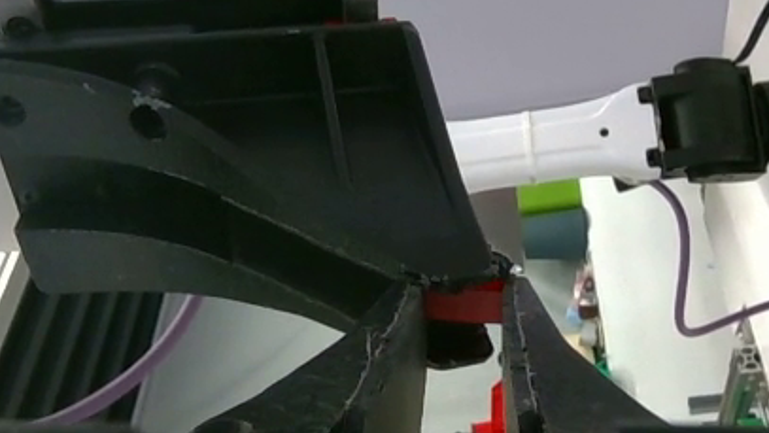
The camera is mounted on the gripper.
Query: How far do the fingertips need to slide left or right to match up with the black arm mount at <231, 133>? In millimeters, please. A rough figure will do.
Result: It's 56 mm left.
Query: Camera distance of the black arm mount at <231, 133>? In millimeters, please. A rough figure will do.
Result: 175 mm from the camera.
